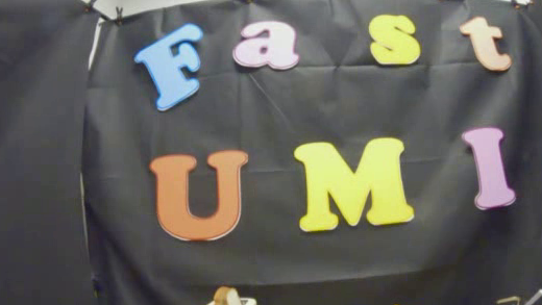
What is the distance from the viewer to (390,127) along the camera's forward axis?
3.396 feet

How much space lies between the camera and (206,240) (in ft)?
3.318

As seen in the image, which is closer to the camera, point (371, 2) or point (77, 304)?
point (77, 304)

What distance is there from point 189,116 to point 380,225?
0.745 m

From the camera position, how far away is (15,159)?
838 mm

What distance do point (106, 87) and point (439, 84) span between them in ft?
3.920

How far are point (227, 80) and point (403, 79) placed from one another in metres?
0.594

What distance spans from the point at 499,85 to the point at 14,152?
1.641 m

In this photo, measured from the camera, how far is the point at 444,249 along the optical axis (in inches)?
35.20

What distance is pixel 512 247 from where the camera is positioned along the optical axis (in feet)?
2.849

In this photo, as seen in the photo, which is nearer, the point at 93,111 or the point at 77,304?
the point at 77,304

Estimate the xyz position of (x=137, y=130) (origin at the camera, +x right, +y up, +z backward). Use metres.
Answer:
(-0.476, 0.097, -1.151)

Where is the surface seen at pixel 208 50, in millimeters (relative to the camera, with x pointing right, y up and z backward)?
(-233, 434, -1200)

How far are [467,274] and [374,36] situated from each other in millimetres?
973

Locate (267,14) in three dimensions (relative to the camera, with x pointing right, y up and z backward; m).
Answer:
(-0.025, 0.609, -1.211)

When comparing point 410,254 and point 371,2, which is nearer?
point 410,254

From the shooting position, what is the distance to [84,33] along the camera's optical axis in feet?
3.855

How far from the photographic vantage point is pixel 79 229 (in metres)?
0.989

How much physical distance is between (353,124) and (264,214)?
0.426 m

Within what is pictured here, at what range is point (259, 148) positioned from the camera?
1.075 metres

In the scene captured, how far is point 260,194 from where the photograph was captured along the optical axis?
103.3 centimetres
